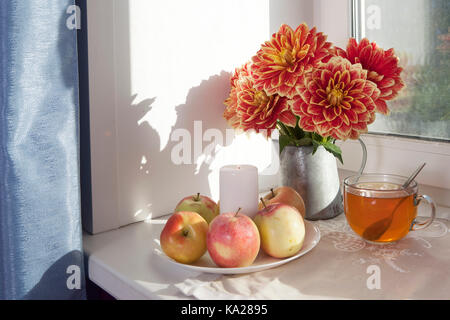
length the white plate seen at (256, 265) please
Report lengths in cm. approximately 21.4 cm
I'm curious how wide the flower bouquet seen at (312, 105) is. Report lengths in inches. approximately 10.5 in
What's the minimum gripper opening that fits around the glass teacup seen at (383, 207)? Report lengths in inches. approximately 5.0 in
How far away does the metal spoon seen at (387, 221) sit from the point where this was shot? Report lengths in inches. approximately 39.2 in
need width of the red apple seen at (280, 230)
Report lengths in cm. approximately 7.3 cm
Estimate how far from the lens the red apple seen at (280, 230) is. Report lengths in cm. approximately 95.3 cm
